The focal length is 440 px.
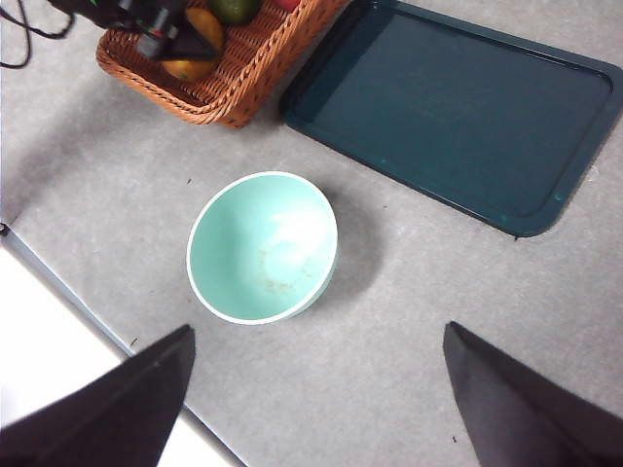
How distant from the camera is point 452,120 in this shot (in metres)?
0.378

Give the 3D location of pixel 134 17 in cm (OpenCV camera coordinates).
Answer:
(-15.7, -18.3, 37.5)

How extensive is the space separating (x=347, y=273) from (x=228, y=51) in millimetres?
285

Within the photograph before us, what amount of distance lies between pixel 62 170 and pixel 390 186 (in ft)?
1.195

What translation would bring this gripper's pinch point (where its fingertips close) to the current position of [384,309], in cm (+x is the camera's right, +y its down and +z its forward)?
(4.9, 3.1, 21.8)

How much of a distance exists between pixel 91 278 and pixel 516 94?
1.381ft

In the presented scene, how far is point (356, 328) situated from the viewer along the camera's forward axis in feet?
1.120

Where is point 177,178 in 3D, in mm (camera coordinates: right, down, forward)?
(-142, -54, 442)

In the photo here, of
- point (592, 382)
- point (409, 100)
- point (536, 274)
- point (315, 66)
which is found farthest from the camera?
point (315, 66)

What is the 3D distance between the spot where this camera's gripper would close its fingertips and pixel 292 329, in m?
0.239

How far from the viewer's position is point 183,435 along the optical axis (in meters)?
0.345

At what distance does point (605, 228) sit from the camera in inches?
12.54

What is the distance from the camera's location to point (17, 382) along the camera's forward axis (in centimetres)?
40.5

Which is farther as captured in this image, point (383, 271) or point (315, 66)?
point (315, 66)

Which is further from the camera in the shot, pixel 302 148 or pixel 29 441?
pixel 302 148

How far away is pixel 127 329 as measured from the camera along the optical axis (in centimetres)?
39.5

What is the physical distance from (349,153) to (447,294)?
0.149 metres

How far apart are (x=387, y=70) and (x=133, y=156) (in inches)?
10.88

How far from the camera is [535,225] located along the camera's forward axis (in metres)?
0.326

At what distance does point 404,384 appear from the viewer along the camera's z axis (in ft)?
1.043

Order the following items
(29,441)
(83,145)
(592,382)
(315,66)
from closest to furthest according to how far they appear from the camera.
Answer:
1. (29,441)
2. (592,382)
3. (315,66)
4. (83,145)

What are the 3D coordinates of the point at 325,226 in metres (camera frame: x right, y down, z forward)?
(0.005, -0.005, 0.366)

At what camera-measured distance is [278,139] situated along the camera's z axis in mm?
426

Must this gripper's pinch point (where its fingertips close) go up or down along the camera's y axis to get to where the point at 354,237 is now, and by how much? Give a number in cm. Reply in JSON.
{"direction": "up", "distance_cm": 2.5}

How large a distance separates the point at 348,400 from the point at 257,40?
36.9cm

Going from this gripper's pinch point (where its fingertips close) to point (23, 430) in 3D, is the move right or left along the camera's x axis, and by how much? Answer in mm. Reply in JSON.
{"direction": "left", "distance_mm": 50}

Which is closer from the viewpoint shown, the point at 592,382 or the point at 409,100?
the point at 592,382
